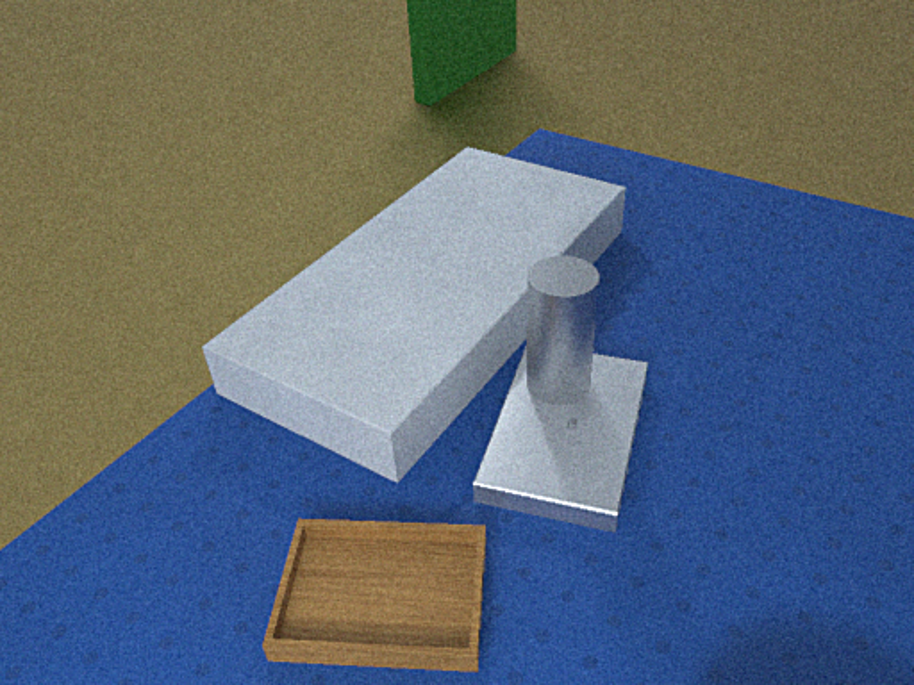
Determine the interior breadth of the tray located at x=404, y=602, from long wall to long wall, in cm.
5.2

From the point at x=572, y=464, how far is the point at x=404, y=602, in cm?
9.4

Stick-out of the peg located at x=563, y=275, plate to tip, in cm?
6.4

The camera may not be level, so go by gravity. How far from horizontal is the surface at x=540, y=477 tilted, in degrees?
0

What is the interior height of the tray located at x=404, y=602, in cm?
0.8

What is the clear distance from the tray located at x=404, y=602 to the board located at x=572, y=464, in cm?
1.9

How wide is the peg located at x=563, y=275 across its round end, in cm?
3.1

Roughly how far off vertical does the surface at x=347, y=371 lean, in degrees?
90

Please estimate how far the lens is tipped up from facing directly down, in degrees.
50

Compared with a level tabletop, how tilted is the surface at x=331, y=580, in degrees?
0

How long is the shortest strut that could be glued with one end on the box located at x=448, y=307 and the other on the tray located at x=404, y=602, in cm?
3.0

